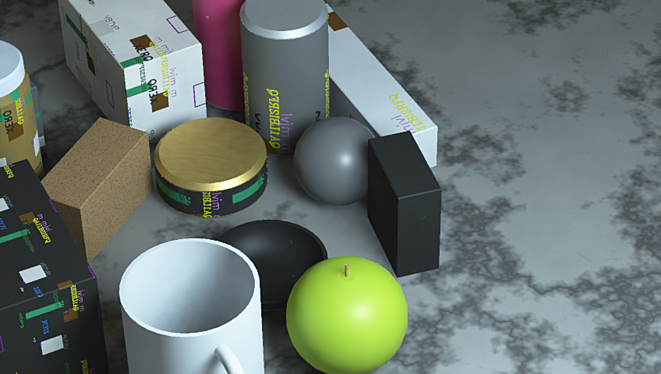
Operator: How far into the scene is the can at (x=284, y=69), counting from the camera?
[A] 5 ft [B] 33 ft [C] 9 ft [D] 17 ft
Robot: [A]
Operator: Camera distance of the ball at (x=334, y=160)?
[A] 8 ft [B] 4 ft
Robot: [B]
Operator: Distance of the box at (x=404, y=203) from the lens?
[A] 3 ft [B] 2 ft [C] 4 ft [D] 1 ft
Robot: [C]
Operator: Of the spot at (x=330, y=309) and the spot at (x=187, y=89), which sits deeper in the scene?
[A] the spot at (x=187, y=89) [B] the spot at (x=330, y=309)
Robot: [A]
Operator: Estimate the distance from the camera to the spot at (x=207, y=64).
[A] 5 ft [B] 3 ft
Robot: [A]
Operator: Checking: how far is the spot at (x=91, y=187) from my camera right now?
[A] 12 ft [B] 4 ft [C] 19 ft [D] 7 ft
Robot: [B]
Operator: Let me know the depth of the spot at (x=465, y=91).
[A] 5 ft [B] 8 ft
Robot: [A]
